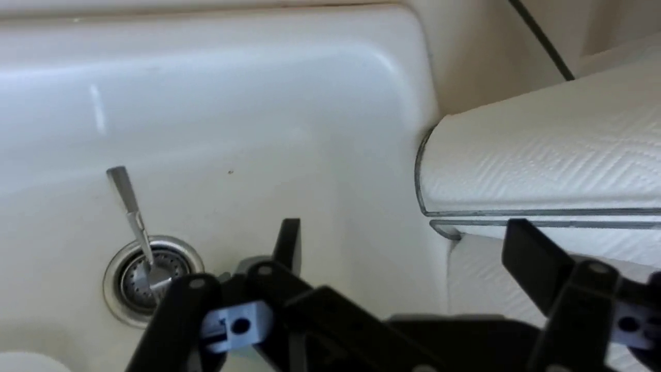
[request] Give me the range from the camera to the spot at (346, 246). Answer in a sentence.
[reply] The z-distance from the camera to the spot at (346, 246) is 540 millimeters.
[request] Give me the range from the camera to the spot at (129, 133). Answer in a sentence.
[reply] The z-distance from the camera to the spot at (129, 133) is 409 millimeters.
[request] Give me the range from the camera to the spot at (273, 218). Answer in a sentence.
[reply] The z-distance from the camera to the spot at (273, 218) is 516 millimeters.
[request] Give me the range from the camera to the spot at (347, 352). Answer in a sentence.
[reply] The z-distance from the camera to the spot at (347, 352) is 78 millimeters.
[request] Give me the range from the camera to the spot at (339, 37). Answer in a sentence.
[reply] The z-distance from the camera to the spot at (339, 37) is 359 millimeters.
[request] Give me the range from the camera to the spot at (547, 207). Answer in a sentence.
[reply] The z-distance from the camera to the spot at (547, 207) is 281 millimeters.
